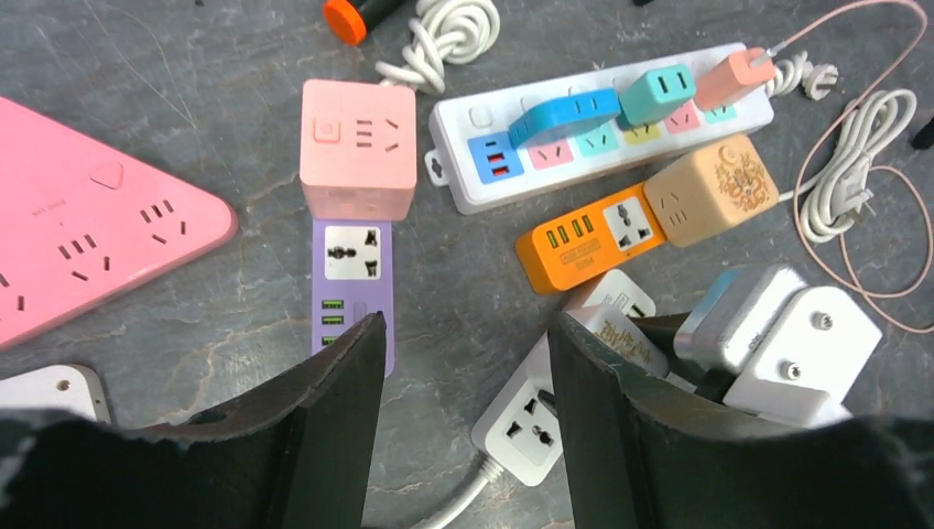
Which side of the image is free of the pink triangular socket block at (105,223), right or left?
right

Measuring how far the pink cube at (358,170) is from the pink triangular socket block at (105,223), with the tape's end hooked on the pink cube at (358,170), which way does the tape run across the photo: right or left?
left

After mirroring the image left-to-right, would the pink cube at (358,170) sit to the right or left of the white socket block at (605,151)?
right

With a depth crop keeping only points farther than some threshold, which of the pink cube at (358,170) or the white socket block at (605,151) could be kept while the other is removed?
the white socket block

